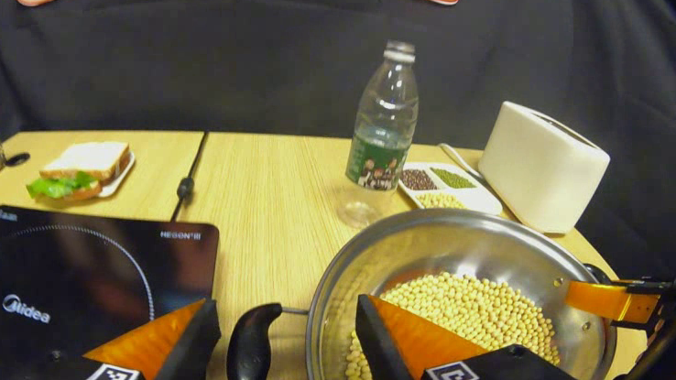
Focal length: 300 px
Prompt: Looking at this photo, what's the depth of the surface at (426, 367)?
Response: ~3.3 inches

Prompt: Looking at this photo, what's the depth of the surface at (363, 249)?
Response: ~7.8 inches

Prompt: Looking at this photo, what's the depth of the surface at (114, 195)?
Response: ~11.3 inches

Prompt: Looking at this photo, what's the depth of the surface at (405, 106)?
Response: ~10.4 inches

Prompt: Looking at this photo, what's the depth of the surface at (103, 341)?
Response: ~4.1 inches

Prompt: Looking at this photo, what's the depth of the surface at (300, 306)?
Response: ~9.1 inches

